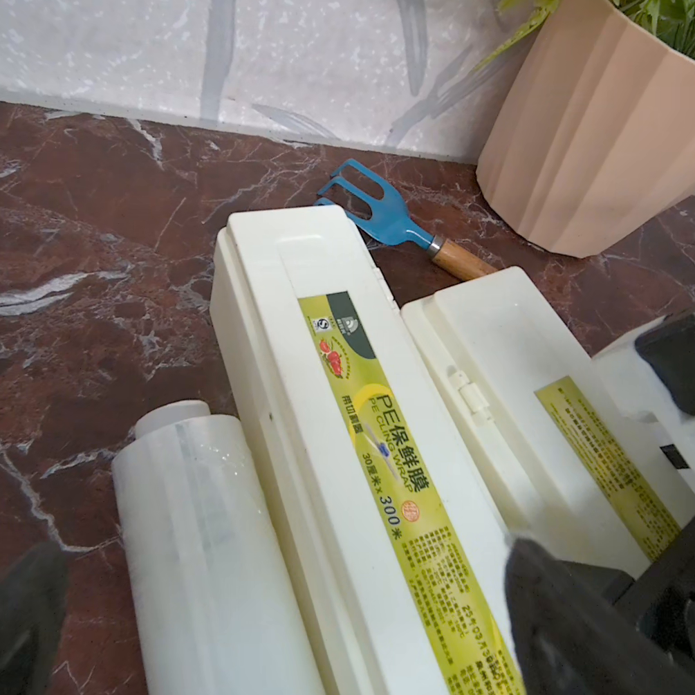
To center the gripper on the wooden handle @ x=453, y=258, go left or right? Right.
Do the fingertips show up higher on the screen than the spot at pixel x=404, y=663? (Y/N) Y.
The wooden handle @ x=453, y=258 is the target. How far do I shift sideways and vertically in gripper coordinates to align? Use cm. Right 14.5 centimetres and down 5.8 centimetres.
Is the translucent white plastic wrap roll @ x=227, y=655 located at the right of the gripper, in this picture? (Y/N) N.
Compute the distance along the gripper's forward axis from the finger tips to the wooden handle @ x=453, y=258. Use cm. 30.5 centimetres.
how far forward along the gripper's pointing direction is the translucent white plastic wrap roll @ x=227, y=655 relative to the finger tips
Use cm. 3.7 centimetres.
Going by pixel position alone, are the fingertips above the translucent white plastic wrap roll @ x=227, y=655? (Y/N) Y.
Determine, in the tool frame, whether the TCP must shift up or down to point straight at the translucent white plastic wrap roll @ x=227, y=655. Down.
